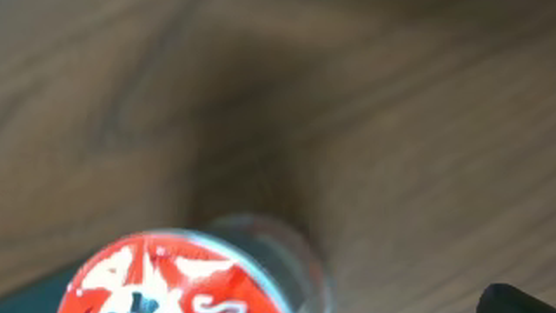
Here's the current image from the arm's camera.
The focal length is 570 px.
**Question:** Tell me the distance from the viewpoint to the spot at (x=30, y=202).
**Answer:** Approximately 27.0 cm.

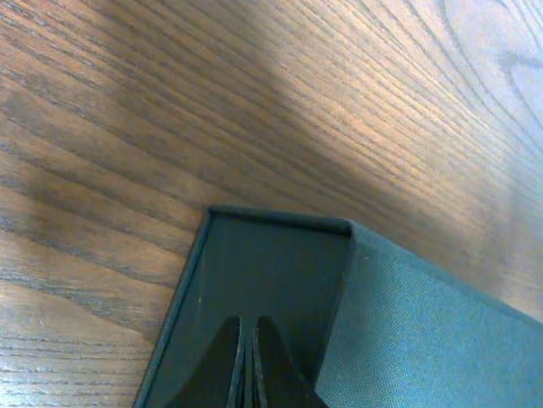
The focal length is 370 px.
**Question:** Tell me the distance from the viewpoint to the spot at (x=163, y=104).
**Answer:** Approximately 14.3 cm.

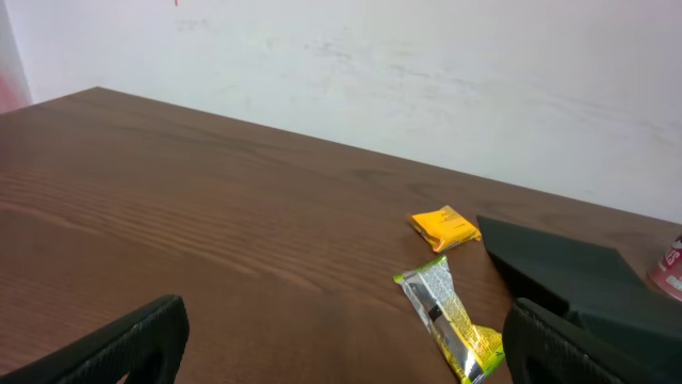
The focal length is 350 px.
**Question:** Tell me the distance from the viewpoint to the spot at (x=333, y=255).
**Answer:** Approximately 36.9 cm.

